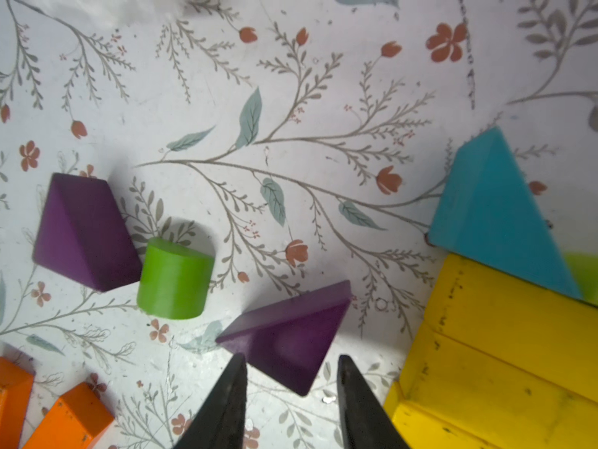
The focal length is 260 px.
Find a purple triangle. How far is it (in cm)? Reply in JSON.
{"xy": [84, 247], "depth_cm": 11.7}
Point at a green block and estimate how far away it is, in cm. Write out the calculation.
Position in the image: (176, 271)
Edges: (141, 273), (208, 287)
Size in the image = √((208 - 141)² + (287 - 273)²) = 68 px
True size ≈ 3.2 cm
Distance from the camera = focal length × true size / size in the image = 260 × 3.2 / 68 = 12.2 cm
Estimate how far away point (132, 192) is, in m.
0.144
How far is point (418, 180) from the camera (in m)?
0.116
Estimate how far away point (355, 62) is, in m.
0.120
